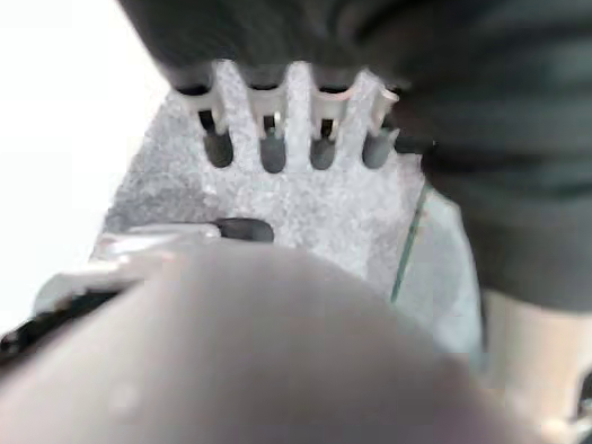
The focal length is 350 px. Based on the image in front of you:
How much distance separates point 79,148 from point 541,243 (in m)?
0.719

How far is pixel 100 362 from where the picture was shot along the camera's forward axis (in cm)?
10.6

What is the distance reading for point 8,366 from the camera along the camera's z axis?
9.9 centimetres

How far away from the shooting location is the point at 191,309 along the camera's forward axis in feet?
0.467

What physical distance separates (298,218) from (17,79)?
0.539 m

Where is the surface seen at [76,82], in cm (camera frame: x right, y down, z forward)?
(-38.2, -24.2, 63.2)

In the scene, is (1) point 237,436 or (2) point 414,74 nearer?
(2) point 414,74

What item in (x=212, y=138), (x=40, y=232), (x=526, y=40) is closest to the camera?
(x=526, y=40)

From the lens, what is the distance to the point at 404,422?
0.090 m

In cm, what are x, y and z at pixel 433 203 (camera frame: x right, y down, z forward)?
(29.4, -3.9, 75.0)

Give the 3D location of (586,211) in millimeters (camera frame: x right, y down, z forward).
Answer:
(58, -2, 70)

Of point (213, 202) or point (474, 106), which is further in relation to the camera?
point (213, 202)

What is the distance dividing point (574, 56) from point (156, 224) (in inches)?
25.73

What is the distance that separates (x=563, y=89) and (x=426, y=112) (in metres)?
0.024

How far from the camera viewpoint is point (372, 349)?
0.122 metres

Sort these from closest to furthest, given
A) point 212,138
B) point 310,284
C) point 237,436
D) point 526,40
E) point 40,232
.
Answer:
point 526,40 → point 237,436 → point 212,138 → point 310,284 → point 40,232

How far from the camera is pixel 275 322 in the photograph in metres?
0.136

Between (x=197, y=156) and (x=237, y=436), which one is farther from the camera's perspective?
(x=197, y=156)

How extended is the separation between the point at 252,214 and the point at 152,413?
0.581 m

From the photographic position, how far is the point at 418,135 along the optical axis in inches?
3.29

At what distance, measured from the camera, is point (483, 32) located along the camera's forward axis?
0.050 metres

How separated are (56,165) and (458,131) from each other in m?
0.723

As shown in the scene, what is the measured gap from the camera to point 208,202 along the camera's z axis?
2.146 ft
